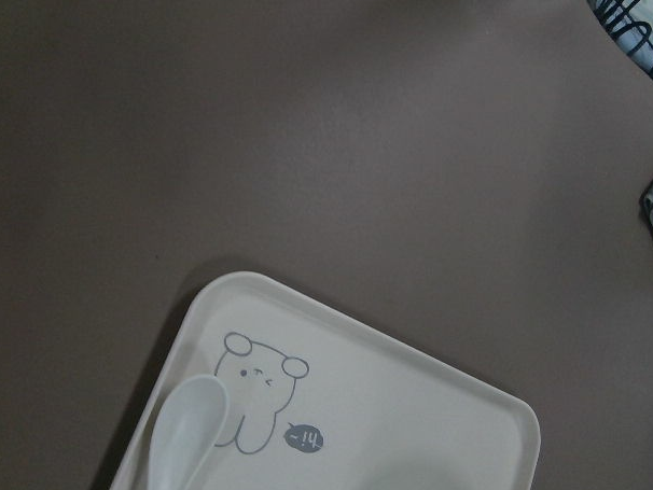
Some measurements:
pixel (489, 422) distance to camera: 40 centimetres
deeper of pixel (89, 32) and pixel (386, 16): Pixel (386, 16)
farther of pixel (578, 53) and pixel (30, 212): Pixel (578, 53)
